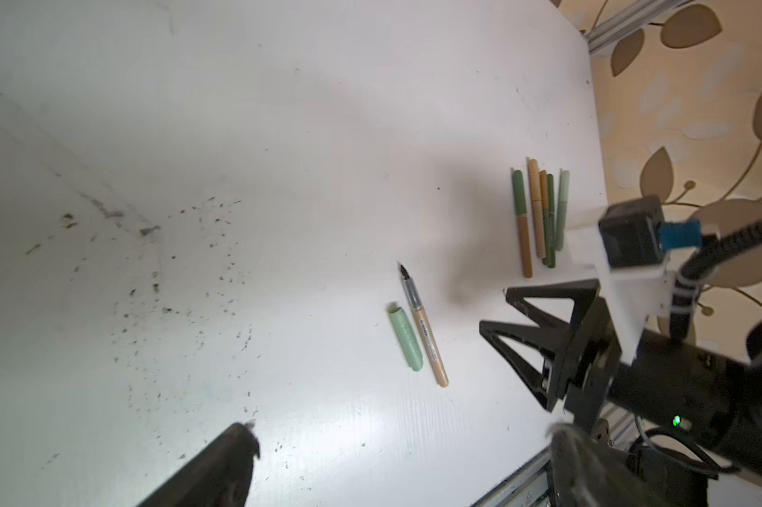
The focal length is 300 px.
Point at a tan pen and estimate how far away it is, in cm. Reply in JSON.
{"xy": [533, 163], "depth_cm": 45.7}
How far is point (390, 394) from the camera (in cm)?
27.3
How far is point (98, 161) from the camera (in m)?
0.171
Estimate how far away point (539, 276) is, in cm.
45.1
